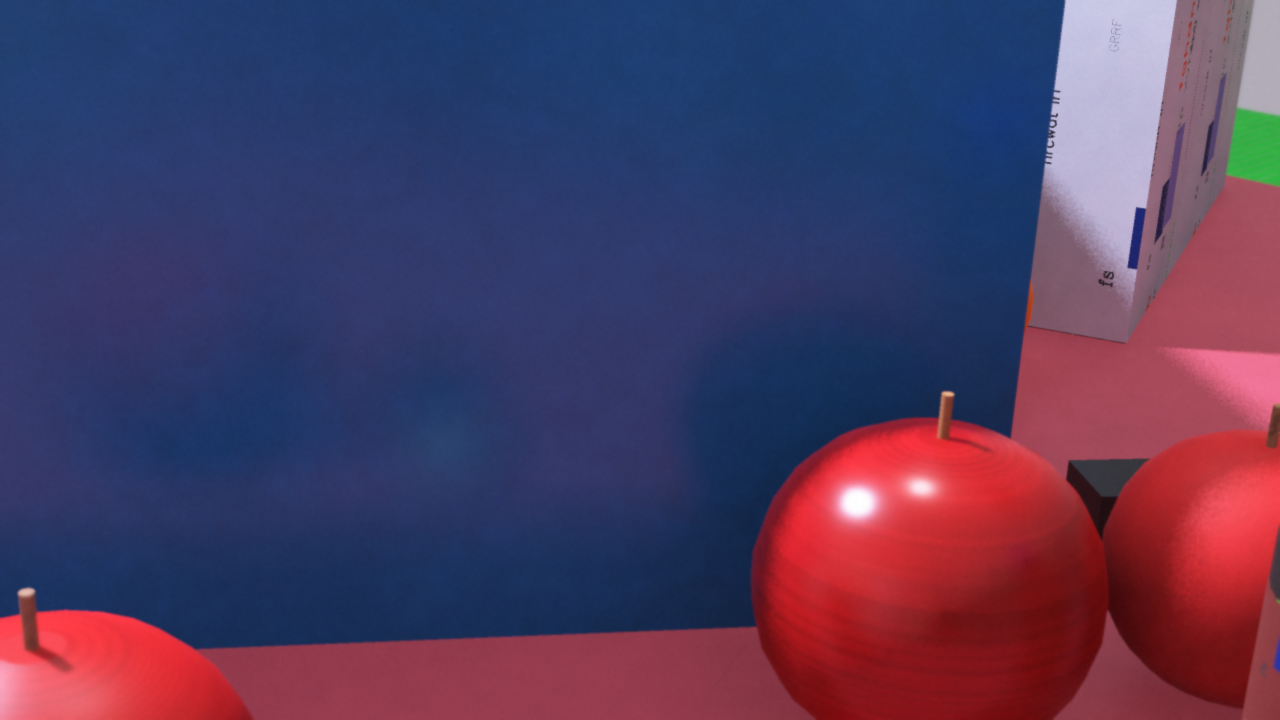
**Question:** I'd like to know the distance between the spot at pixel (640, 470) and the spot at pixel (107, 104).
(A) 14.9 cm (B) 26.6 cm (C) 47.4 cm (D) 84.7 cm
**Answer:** A

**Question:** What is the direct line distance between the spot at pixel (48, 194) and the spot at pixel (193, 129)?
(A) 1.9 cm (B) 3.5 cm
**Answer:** B

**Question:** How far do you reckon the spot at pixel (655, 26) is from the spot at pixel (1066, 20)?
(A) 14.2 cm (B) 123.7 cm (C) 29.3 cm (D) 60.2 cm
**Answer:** C

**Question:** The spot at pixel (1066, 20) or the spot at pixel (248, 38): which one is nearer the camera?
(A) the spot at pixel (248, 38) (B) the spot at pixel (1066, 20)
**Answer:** A

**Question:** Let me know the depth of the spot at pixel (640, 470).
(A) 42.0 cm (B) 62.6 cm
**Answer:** A

